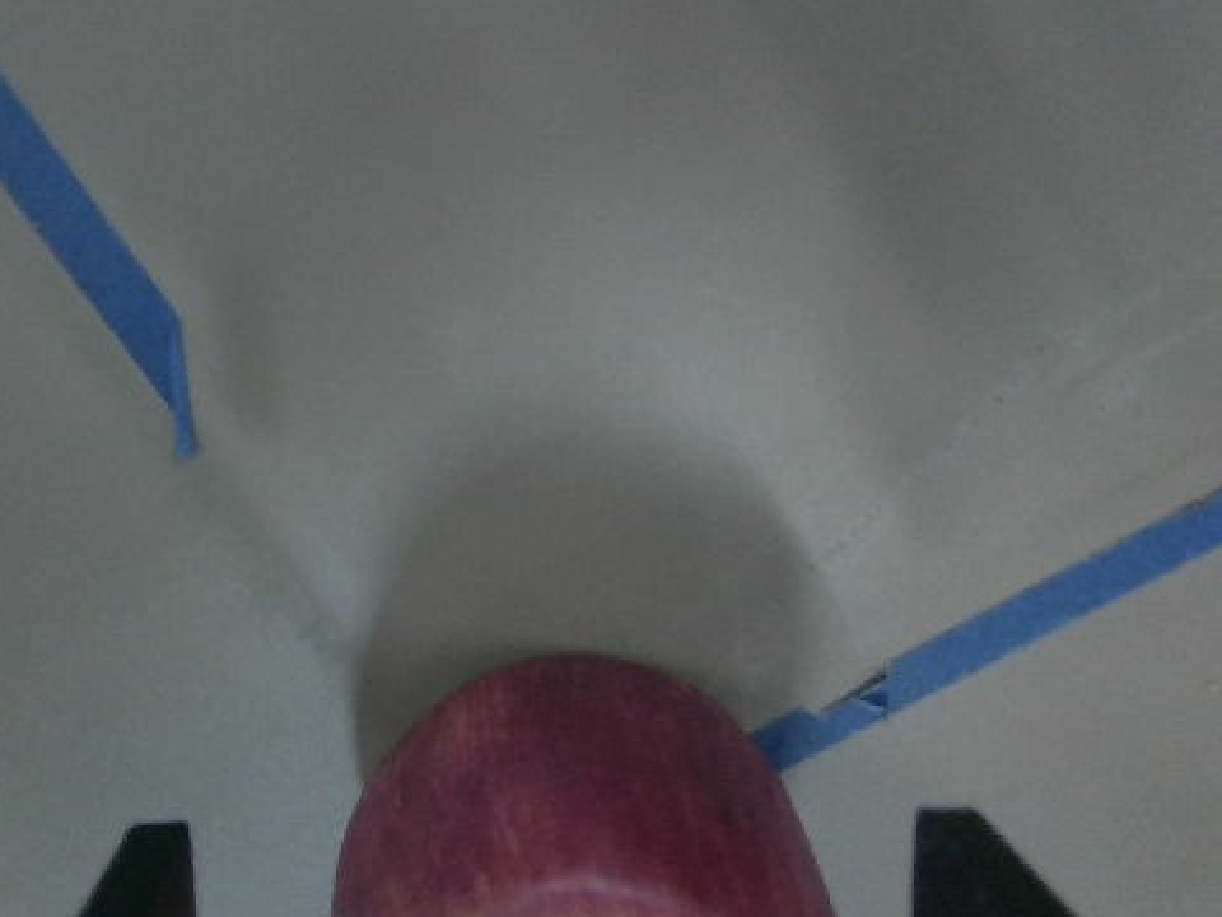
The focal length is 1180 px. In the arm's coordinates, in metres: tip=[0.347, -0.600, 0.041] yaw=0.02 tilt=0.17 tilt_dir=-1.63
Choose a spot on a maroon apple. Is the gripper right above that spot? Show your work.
Maroon apple: pixel (574, 849)
Spot straight below the gripper: (546, 845)
Error right in the picture ≈ 0.004 m
Error up in the picture ≈ 0.002 m
Picture right, in the arm's axes = (cos(yaw), sin(yaw)) = (cos(0.02), sin(0.02)) = (1.000, 0.020)
Picture up, in the arm's axes = (-sin(yaw), cos(yaw)) = (-0.020, 1.000)
Move = error right × picture right + error up × picture up = 0.004 × (1.000, 0.020) + 0.002 × (-0.020, 1.000) = (0.004, 0.002) m
Goal = tip + move = (0.347, -0.600) + (0.004, 0.002) = (0.351, -0.598) m
Distance to move = √(0.004² + 0.002²) = 0.004 m
Lined up (within 0.02 m)? 0.004 < 0.02, so yes
